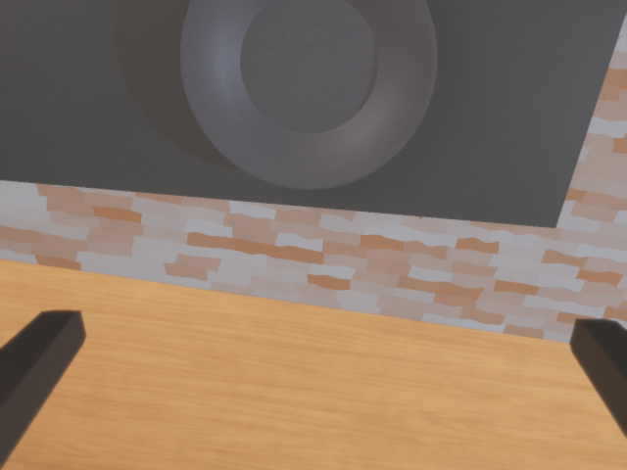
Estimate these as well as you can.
Would you say the plate at (309,83) sits under 500 mm away from the camera? Answer: yes
Which is nearer to us in this shot, the point at (328,395) or the point at (307,228)? Answer: the point at (307,228)
is the camera less than 300 mm away from the point at (152,211) Answer: no
Can you see whether the point at (109,290) or the point at (182,129) is farther from the camera? Answer: the point at (109,290)
What's the camera depth reading for the point at (352,124)? Answer: about 386 mm
